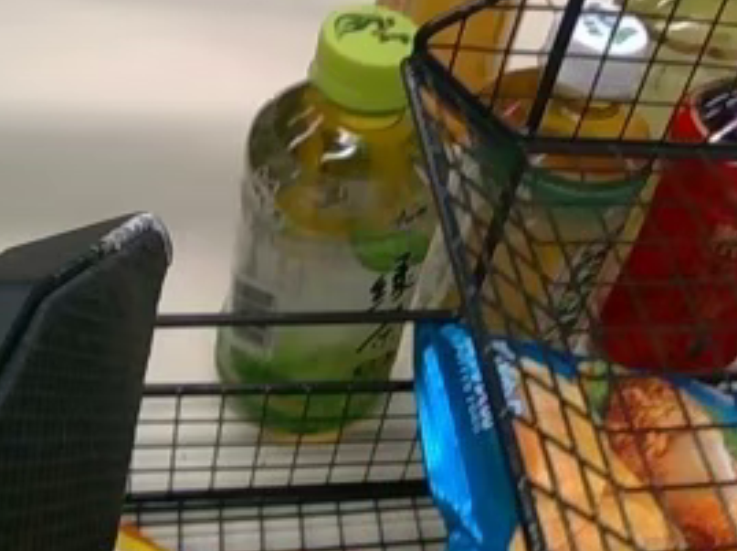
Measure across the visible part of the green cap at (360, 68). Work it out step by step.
Physical size ≈ 2.9 cm
Edges: (354, 111), (369, 8)
Size in the image = sqrt((369 - 354)^2 + (111 - 8)^2) = 104 px
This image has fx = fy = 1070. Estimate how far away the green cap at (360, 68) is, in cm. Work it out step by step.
Distance from the camera = focal length * physical size / size in the image = 1070 * 2.9 / 104 = 29.8 cm
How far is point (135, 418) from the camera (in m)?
0.09
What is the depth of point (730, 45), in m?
0.34
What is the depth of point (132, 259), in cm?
9.2
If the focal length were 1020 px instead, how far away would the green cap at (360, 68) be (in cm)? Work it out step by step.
Distance from the camera = focal length * physical size / size in the image = 1020 * 2.9 / 104 = 28.4 cm
